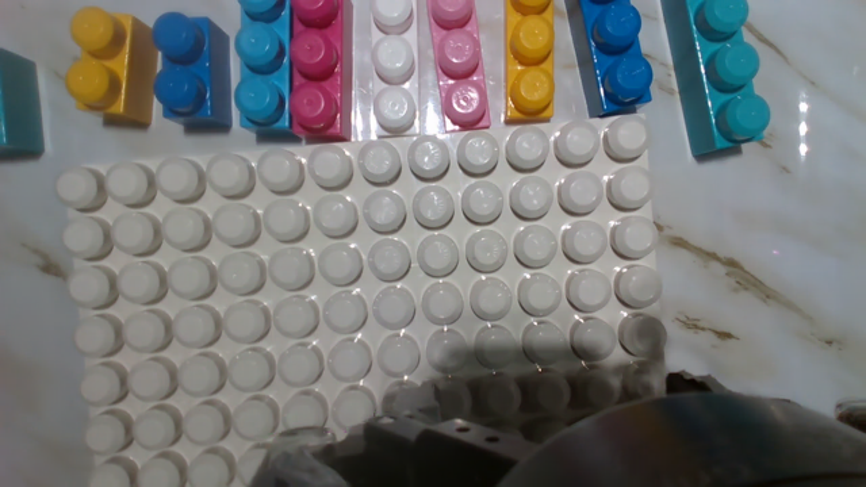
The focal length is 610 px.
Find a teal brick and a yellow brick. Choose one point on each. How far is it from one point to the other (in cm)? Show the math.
Teal brick: pixel (22, 142), depth: about 40.1 cm
Yellow brick: pixel (531, 92), depth: about 38.8 cm
Gap across the image: about 33.2 cm
Depth gap = 40.1 - 38.8 = 1.3 cm
Distance = sqrt(gap across the image^2 + depth gap^2) = sqrt(33.2^2 + 1.3^2) = 33.2 cm
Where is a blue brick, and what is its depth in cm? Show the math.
Pixel: (194, 79)
Opposite edges: (161, 71), (228, 69)
Size in the image = sqrt((228 - 161)^2 + (71 - 69)^2) = 67 px
True size: about 4.2 cm
Distance = focal length * true size / size in the image = 610 * 4.2 / 67 = 38.2 cm
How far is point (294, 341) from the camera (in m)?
0.399
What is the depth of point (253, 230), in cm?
39.0
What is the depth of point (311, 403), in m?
0.396
